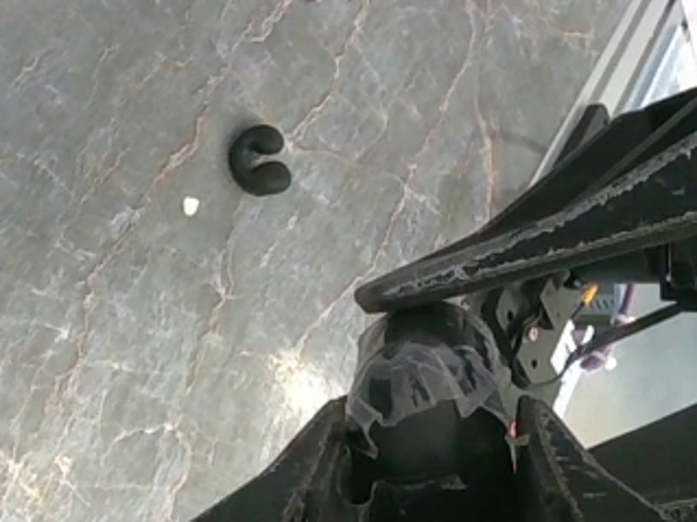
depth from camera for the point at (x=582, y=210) That's 5.3in.
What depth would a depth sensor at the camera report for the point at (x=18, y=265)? About 10.5in from the camera.
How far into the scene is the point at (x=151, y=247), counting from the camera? 11.9in.
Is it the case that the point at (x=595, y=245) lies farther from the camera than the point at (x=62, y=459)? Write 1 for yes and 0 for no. 0
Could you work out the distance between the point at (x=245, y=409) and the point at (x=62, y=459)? I get 3.0in.
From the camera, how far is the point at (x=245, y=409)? 13.1in.
